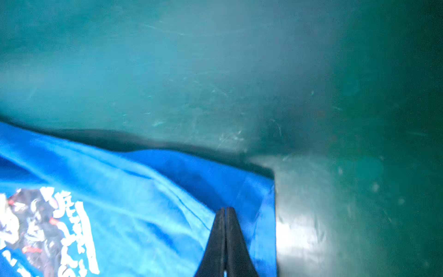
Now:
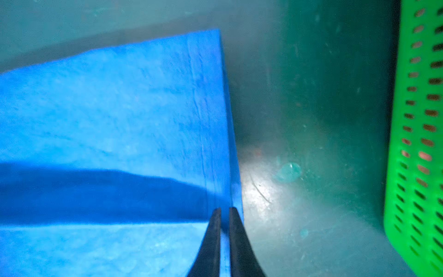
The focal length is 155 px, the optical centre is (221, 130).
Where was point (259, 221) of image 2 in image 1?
out of view
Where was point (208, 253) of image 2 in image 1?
on the gripper
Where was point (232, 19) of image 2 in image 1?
[291, 174]
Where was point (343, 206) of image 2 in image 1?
out of view
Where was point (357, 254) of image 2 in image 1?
out of view
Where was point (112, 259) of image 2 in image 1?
out of view
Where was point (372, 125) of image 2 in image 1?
out of view
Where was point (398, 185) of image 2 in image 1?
out of view
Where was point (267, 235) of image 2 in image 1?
out of view
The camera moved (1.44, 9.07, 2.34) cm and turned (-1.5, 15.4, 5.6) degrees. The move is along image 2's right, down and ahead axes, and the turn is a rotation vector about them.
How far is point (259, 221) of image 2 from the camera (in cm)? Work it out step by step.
In image 1: out of view, so can't triangulate
Depth by eye ≈ 13.0 cm
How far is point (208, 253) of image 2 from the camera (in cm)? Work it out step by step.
In image 1: it moves with the camera, so can't triangulate
Depth by eye ≈ 6.2 cm
